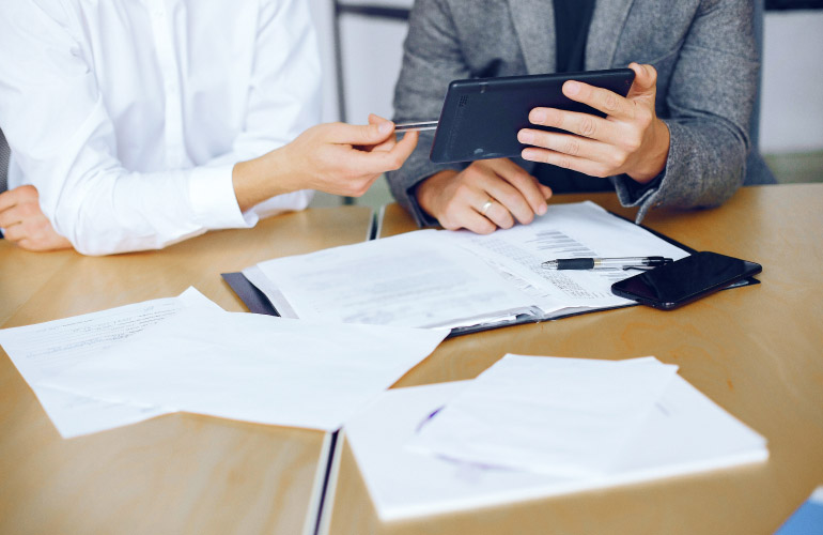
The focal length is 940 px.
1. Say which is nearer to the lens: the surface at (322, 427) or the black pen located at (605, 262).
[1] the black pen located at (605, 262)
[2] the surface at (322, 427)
2
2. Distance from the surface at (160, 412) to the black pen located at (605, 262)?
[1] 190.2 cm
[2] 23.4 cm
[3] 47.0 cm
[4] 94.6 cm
3
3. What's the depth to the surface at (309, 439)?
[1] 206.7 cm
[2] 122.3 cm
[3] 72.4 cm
3
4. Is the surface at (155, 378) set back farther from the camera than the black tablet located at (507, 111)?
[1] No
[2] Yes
1
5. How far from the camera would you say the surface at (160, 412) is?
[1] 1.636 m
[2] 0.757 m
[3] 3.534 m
2
